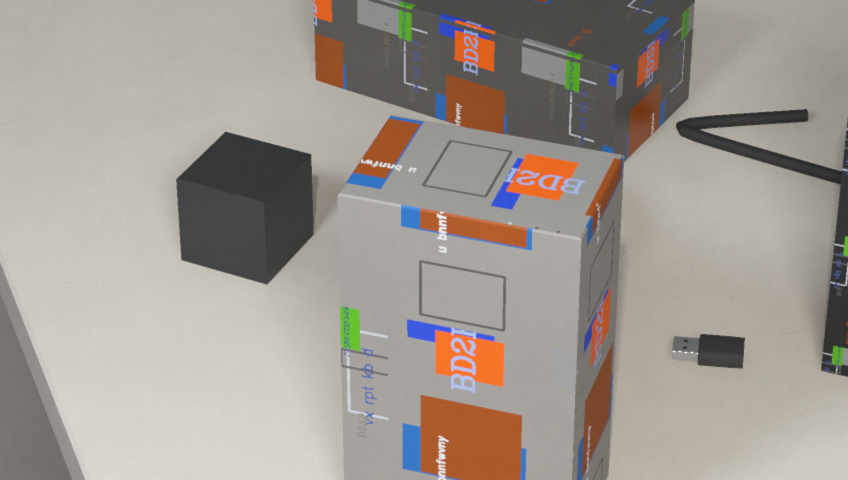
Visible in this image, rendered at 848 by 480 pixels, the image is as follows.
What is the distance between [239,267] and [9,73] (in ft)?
0.782

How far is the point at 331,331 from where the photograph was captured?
1230mm

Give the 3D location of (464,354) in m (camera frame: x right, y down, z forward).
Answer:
(0.016, 0.046, 1.047)

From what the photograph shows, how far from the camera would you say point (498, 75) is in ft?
4.427

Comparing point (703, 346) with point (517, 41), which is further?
point (517, 41)

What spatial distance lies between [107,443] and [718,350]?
11.12 inches

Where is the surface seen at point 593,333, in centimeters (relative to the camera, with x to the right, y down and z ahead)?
(6.8, 3.8, 105.3)

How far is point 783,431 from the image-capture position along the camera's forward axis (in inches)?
45.94

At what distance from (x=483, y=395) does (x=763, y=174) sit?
338 millimetres

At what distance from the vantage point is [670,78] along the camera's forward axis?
4.502ft

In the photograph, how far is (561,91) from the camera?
1.332m

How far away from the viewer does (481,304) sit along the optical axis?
1030 mm

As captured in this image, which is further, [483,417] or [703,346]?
[703,346]

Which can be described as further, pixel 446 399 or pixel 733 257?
pixel 733 257

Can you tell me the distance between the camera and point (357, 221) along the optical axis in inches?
40.46

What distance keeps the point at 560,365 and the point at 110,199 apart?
36.6 cm

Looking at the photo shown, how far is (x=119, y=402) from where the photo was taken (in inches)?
46.64
